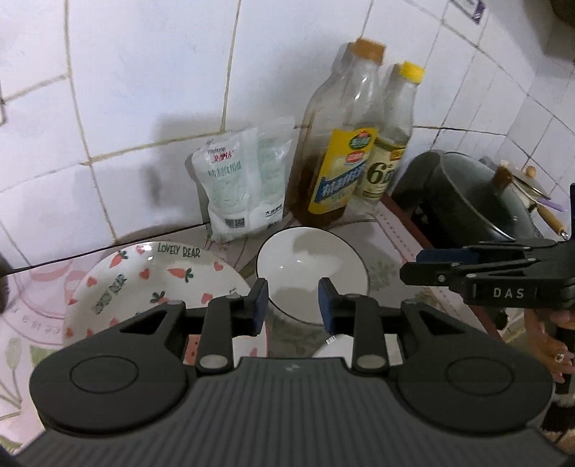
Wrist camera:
Query: the depth at point (316,73) (inches)? A rough figure will do. Leave out the unit.
Result: 11
Query: How much further from the lens than point (280,232) is point (379,288) (inches)? A rough figure will do. Leave out the unit.
Result: 2
Query: Are the camera and point (385,24) less than 5 in apart?
Result: no
Query: Tell me the distance from the camera to point (105,311). [inches] A rough figure will do. Leave out the unit.
Result: 9
